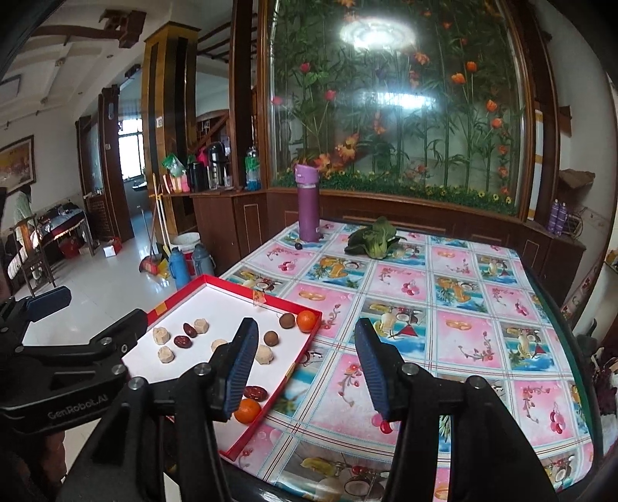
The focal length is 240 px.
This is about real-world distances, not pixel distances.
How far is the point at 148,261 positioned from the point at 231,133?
1.506 metres

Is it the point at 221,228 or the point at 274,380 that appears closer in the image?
the point at 274,380

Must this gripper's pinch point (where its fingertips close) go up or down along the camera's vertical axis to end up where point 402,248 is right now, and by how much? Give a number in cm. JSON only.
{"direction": "up", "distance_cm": 7.3}

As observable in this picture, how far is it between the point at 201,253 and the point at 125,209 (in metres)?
2.402

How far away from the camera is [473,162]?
1125mm

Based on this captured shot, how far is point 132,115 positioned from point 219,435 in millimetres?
6073

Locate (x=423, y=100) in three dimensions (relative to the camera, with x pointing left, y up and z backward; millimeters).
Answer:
(-707, 966, -1059)

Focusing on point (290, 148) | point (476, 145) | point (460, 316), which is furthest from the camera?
point (290, 148)

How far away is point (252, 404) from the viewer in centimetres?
22.4

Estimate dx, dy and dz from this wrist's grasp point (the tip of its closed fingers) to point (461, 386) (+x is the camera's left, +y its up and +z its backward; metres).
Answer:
(-0.059, -0.012, 0.061)

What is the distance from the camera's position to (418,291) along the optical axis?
461 millimetres

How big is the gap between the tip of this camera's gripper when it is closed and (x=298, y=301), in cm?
32.5

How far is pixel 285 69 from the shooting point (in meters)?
1.236

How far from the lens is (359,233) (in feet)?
1.845

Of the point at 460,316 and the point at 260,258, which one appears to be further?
the point at 260,258

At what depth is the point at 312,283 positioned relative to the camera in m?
0.506

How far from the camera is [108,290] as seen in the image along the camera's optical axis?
5.660ft

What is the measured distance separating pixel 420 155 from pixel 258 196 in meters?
1.118

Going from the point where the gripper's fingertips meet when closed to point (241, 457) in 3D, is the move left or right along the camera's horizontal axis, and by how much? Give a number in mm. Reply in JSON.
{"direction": "left", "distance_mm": 71}

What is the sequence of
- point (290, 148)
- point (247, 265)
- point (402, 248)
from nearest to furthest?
point (247, 265)
point (402, 248)
point (290, 148)

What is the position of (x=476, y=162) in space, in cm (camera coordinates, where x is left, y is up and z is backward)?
(-106.7, 61.8, -112.1)

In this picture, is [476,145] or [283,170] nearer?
[476,145]

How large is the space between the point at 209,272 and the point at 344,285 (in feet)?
4.944

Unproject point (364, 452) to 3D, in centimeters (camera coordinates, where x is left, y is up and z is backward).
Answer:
(-6.3, -20.7, -18.9)

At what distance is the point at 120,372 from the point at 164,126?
2278 millimetres

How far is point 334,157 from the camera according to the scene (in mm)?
1401

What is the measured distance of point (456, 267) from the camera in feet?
1.780
